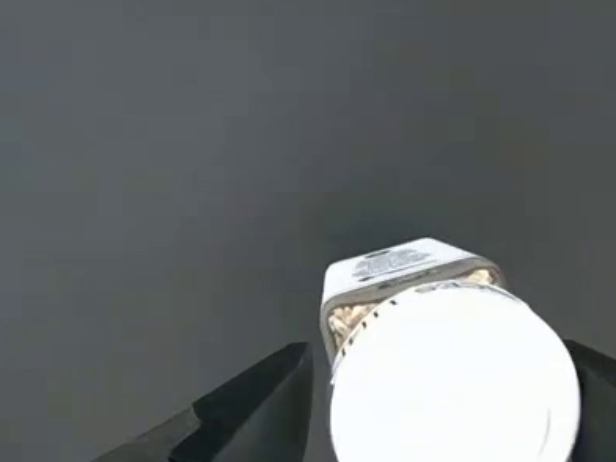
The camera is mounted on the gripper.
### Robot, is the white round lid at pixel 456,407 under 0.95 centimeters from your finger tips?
No

